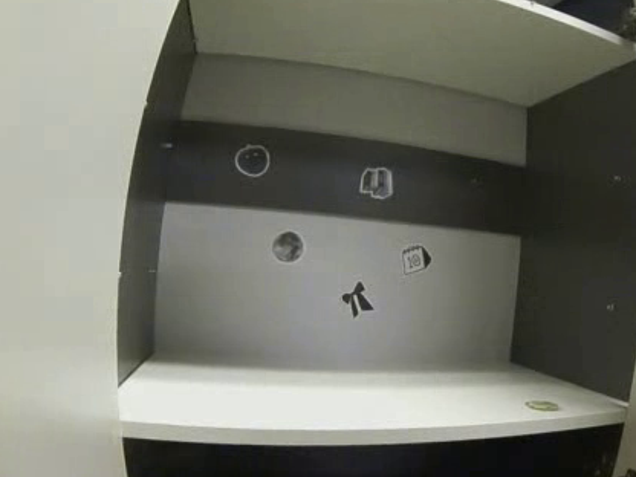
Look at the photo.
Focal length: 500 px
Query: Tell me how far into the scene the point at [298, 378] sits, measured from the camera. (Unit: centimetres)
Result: 49.3 cm.
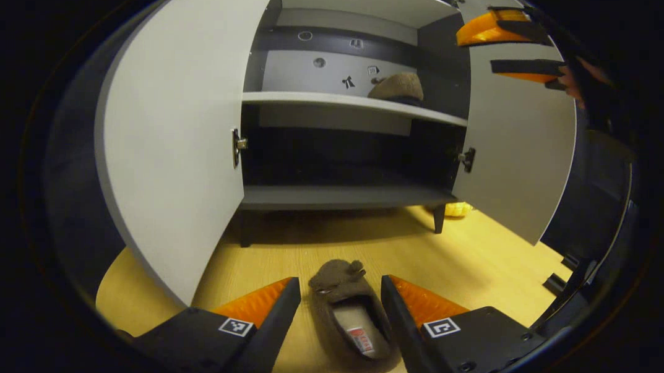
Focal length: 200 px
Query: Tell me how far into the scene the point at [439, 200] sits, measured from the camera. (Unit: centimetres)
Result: 38.5 cm.
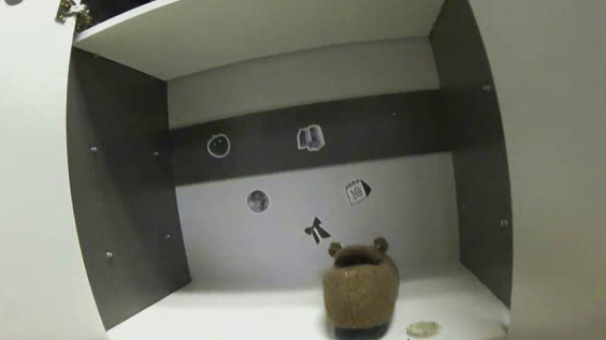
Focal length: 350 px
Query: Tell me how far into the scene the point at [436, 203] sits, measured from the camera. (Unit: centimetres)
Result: 52.6 cm.
